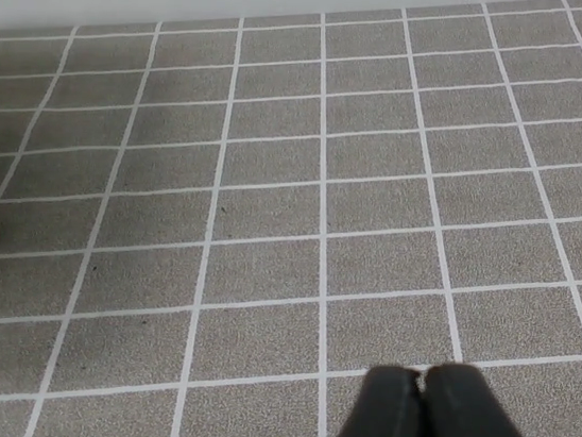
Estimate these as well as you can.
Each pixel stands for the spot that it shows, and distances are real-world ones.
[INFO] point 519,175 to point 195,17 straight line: 25 centimetres
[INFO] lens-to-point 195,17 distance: 59 centimetres
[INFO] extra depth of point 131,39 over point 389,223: 17 centimetres
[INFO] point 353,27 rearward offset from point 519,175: 14 centimetres
